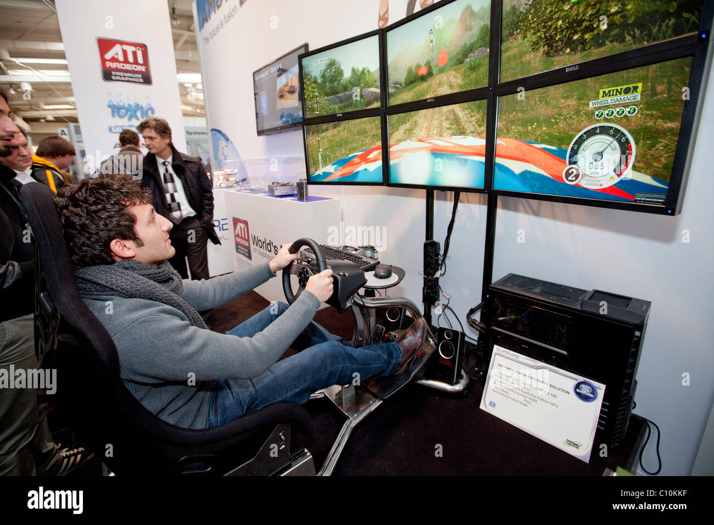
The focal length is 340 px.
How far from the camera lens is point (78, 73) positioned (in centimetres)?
394

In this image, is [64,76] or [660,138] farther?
[64,76]

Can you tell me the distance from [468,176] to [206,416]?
1.53 meters

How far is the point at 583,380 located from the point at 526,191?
2.82ft

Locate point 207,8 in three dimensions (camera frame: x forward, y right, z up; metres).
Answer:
(4.86, -2.14, 3.65)

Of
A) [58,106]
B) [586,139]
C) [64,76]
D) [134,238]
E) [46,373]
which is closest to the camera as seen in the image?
[46,373]

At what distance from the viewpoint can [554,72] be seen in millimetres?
1281

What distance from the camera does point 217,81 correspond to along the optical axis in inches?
195

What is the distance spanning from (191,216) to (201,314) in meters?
0.91

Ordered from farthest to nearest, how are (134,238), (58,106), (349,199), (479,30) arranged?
(58,106), (349,199), (479,30), (134,238)

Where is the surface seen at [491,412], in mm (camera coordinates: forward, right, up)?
(1743, 693, -776)

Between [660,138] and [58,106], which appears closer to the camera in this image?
[660,138]

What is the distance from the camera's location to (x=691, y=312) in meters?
1.37

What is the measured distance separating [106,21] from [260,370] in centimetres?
509

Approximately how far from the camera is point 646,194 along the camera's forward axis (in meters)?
1.14

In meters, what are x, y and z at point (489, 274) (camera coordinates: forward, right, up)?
(1.99, 0.78, -0.07)

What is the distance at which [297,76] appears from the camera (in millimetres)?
3102

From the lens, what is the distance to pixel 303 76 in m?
2.36

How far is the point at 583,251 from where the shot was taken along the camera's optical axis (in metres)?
1.68

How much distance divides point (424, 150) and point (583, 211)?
845mm

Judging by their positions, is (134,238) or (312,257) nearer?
(134,238)

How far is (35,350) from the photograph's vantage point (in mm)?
887

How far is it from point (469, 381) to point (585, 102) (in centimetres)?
148
